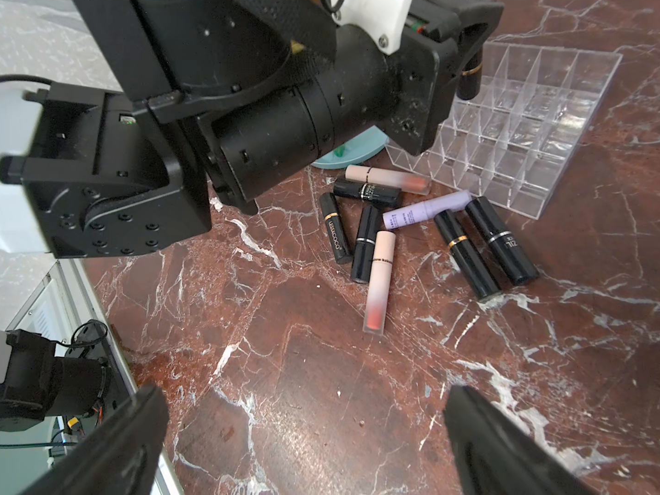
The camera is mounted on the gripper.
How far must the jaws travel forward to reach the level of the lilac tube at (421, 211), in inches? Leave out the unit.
8.4
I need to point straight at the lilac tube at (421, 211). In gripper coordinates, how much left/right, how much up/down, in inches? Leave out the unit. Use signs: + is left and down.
-4.4, 1.6
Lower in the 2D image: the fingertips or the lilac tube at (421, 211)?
the fingertips
